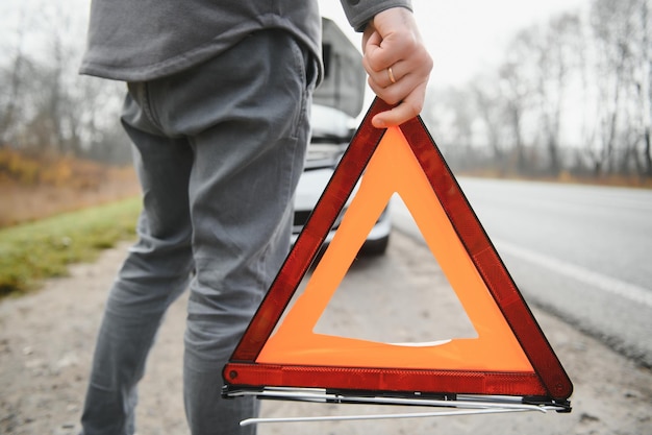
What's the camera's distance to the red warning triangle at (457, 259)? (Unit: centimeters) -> roughly 58.7 centimeters
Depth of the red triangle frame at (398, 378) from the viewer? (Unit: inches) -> roughly 22.5 inches
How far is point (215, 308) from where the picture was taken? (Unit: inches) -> roughly 25.2 inches
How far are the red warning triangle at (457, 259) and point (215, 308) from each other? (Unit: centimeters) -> roughly 33.2 centimeters
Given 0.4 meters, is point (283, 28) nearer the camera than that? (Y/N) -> N
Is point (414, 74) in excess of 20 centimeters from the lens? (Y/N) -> Y
